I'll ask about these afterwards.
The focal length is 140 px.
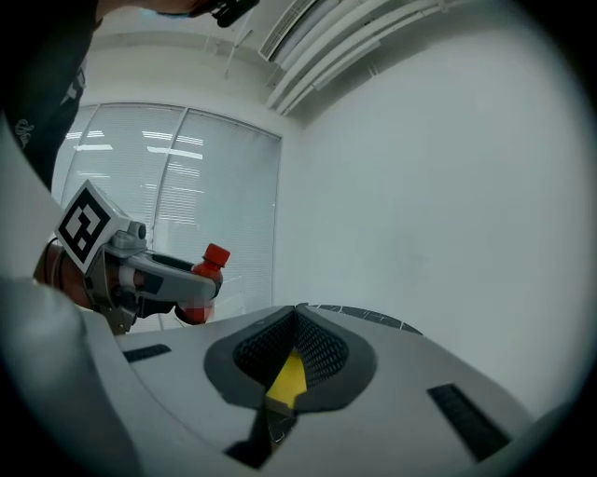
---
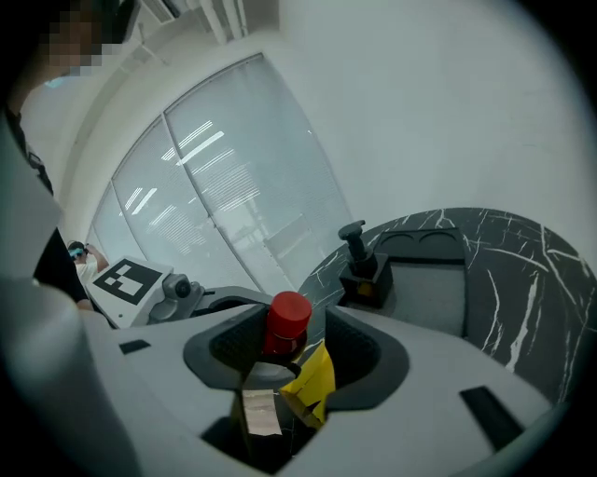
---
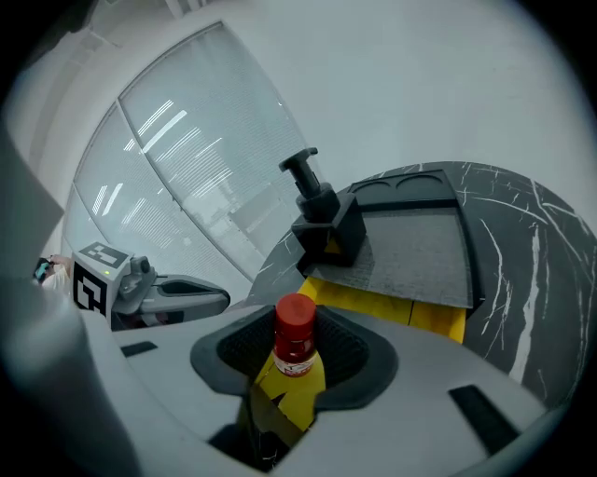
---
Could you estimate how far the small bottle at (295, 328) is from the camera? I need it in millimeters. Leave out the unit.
94
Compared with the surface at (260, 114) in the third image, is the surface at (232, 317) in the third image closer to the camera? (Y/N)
Y
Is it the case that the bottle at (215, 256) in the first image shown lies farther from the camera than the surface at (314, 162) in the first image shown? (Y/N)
N
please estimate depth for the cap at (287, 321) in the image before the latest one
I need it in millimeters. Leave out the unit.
82
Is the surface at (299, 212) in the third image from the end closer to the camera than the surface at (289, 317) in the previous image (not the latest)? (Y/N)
N
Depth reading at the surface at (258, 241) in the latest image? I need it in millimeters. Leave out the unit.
731
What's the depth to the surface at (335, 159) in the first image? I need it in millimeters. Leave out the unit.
1129
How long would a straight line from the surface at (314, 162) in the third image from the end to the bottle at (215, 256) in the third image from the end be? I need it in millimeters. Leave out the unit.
1465
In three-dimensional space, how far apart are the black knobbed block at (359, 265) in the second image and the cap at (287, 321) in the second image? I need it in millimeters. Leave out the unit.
150
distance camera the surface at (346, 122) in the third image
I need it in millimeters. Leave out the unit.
667
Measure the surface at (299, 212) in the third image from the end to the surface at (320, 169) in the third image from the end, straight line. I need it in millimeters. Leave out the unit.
476
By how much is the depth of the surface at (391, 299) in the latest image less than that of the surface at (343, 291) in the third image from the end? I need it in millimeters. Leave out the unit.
805
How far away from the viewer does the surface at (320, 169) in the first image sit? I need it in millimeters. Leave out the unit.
1272
